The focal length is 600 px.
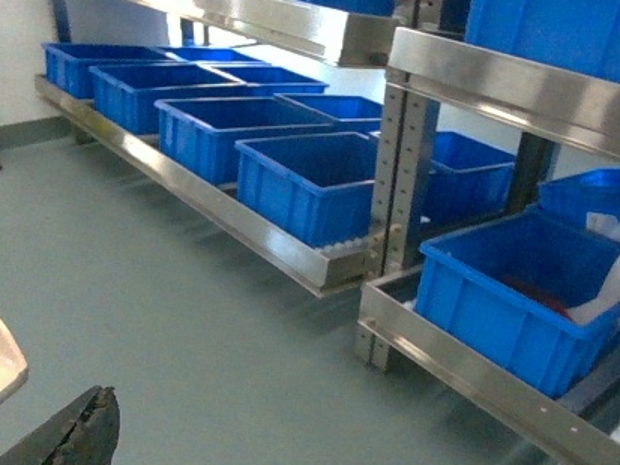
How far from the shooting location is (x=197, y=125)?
5.910 feet

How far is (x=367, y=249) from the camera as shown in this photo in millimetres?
1490

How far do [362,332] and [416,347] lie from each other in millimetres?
347

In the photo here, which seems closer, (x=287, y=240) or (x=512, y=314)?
(x=512, y=314)

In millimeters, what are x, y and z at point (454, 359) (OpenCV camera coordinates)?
(288, 254, 1195)

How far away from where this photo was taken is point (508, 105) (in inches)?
37.99

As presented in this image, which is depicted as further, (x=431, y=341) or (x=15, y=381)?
(x=431, y=341)

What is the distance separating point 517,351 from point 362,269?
49.1 centimetres

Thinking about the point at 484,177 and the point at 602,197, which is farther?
the point at 484,177

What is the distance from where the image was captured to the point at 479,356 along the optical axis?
45.11 inches

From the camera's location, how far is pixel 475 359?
1155mm

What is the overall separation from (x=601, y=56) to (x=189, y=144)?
127.0 cm

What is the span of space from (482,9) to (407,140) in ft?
1.22

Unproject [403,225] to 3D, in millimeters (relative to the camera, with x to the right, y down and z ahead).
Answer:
(217, -15, 1396)

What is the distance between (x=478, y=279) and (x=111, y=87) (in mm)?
1594

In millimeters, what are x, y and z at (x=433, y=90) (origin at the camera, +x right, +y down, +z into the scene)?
(222, -255, 1078)

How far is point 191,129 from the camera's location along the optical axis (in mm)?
1830

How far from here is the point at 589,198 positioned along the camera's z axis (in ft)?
4.88

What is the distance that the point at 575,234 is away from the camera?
1.45 m

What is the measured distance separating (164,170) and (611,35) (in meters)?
1.43

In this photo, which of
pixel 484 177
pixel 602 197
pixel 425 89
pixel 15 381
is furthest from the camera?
pixel 484 177

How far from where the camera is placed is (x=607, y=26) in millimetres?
841

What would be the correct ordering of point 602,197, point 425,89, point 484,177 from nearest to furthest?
point 425,89 < point 602,197 < point 484,177
